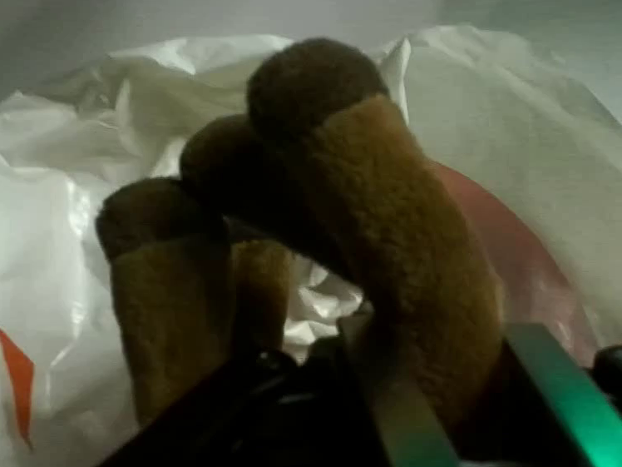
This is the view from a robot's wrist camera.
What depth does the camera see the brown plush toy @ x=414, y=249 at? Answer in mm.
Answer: Around 106 millimeters
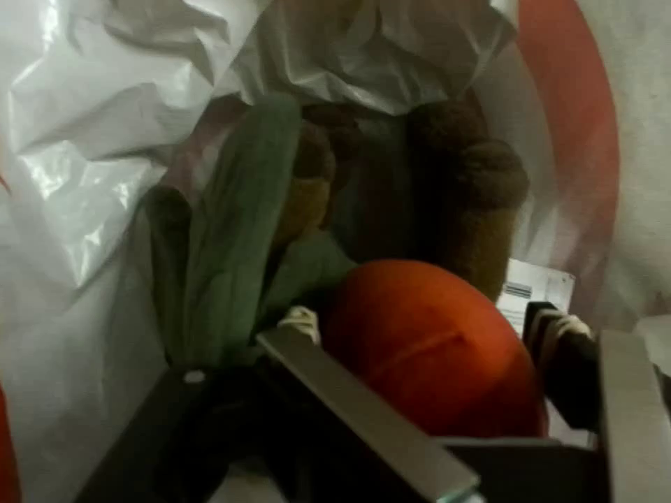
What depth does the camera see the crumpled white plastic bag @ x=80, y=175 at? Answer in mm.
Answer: Around 173 millimeters
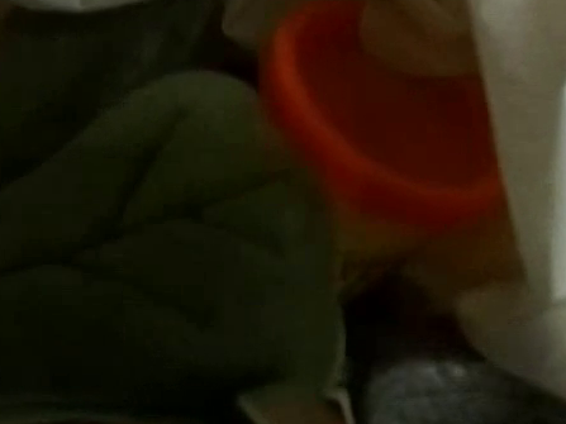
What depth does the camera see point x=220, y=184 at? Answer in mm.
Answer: Around 145 millimeters
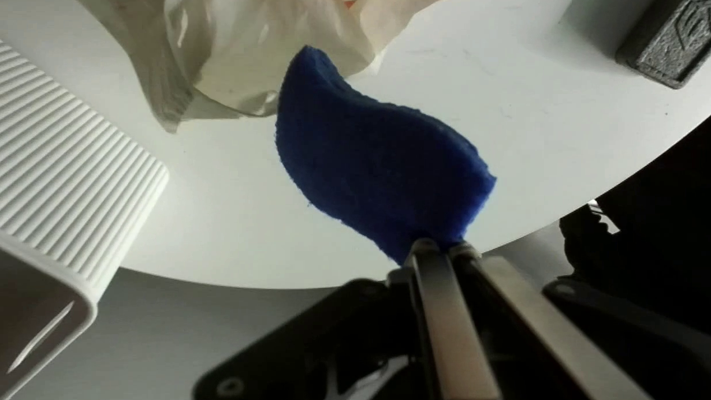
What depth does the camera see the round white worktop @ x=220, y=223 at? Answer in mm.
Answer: Around 431 millimeters
